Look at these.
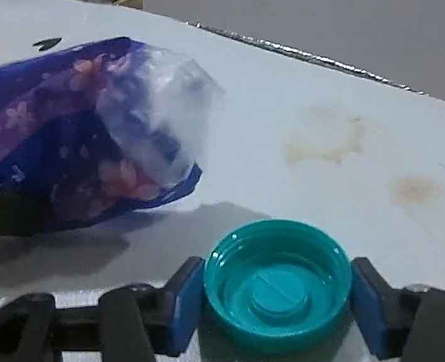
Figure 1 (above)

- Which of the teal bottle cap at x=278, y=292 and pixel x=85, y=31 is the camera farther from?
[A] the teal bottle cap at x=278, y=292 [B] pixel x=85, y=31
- B
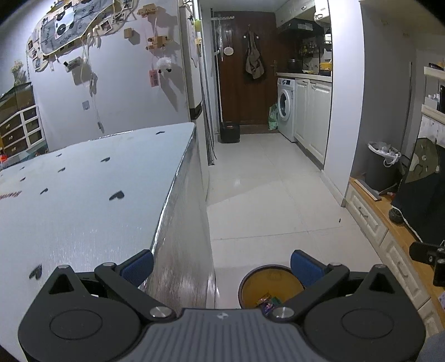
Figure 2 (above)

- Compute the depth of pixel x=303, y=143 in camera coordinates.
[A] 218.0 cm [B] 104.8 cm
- A
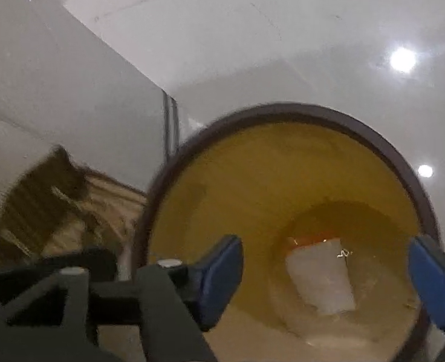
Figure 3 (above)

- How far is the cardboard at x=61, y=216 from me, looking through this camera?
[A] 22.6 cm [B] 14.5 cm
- A
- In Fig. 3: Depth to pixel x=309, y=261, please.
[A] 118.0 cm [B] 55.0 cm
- B
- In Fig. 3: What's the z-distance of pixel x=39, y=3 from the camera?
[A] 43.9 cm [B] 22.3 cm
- A
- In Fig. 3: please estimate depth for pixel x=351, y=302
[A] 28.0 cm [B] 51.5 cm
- B
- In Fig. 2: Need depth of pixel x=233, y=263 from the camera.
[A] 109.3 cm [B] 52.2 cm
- A
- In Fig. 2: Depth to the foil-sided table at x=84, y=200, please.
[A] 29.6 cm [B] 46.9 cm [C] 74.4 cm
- A
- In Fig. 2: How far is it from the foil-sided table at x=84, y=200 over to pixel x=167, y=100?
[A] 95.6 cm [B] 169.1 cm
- A
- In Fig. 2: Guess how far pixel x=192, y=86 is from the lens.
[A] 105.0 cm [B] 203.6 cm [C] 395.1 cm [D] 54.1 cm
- A
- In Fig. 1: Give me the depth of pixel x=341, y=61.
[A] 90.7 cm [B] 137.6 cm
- A
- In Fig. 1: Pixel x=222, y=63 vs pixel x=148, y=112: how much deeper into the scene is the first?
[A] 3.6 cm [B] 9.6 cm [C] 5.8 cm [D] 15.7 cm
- D
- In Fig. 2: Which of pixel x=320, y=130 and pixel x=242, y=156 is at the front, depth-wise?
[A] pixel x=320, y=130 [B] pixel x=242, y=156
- A
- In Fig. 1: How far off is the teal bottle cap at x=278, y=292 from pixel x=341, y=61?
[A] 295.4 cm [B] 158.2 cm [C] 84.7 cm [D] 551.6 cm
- C
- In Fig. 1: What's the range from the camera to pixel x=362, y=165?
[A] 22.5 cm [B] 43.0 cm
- A
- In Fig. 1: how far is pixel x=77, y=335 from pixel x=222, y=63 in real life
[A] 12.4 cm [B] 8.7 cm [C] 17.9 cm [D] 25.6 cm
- D
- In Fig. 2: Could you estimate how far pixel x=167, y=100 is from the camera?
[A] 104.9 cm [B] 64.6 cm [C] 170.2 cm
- A
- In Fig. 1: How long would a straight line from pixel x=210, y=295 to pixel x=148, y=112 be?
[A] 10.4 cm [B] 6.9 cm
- B
